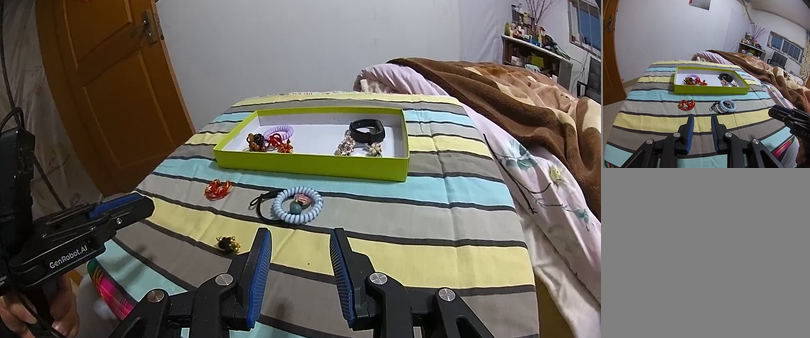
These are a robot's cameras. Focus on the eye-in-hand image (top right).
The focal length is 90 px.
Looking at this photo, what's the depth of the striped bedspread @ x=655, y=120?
0.176 meters.
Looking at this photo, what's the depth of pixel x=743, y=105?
0.278 meters.
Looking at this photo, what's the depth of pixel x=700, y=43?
1.530 meters.
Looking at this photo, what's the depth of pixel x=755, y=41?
2.232 meters.
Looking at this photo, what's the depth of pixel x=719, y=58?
0.763 meters.
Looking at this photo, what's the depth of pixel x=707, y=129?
0.186 meters.
